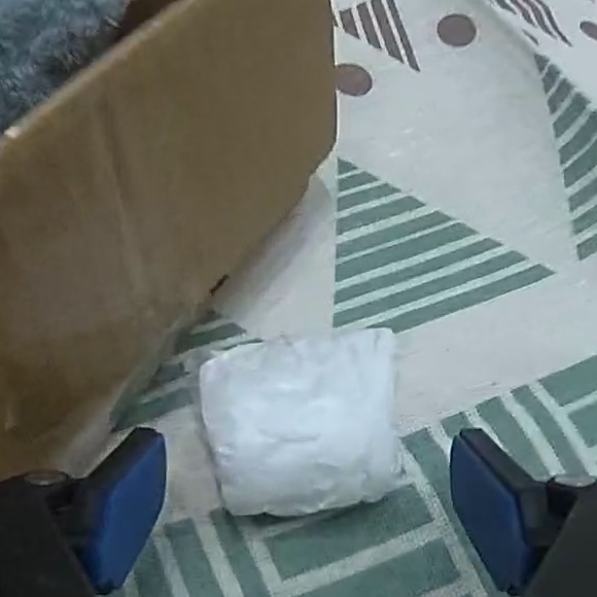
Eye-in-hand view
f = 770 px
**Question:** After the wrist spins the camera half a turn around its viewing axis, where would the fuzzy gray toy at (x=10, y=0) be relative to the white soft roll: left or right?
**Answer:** Right

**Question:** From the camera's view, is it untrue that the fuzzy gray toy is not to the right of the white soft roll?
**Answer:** No

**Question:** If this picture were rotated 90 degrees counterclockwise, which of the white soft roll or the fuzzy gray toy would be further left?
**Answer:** The fuzzy gray toy

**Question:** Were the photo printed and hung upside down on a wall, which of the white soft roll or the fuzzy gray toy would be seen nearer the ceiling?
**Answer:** The white soft roll

